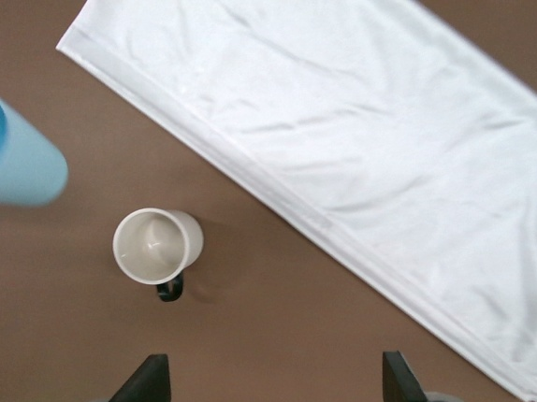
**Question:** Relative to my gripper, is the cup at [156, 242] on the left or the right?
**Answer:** Pretty sure it's left.

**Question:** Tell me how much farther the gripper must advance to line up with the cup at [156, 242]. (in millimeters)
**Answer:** I'd say 364 millimeters.

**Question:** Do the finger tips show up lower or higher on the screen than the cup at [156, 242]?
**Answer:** The finger tips are lower in the picture.

